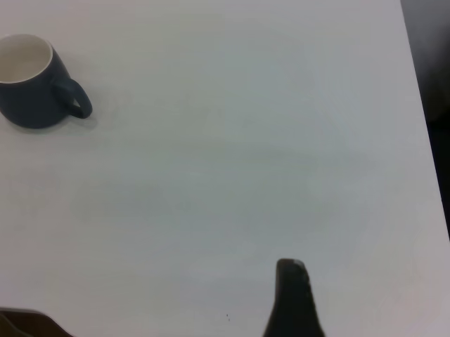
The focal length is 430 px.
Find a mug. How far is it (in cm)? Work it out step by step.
Location: (39, 94)
Edges: (46, 41), (46, 126)
Span in the image = 126 − 41 = 85 px
Actual span ≈ 10.8 cm
Distance = focal length × actual span / span in the image = 430 × 10.8 / 85 = 54.6 cm
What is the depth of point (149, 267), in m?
0.474
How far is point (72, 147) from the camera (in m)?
0.547
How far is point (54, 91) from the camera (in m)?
0.514
